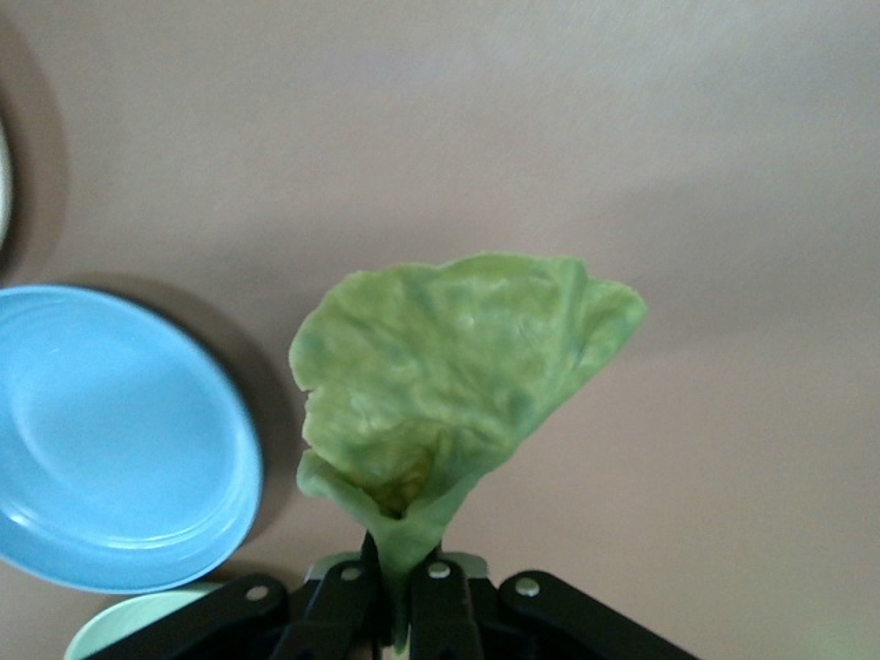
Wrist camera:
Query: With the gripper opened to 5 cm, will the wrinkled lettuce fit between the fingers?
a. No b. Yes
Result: a. No
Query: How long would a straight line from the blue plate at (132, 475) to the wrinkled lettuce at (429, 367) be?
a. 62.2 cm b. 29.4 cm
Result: b. 29.4 cm
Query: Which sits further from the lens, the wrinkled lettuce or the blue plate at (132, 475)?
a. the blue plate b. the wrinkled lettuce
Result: a. the blue plate
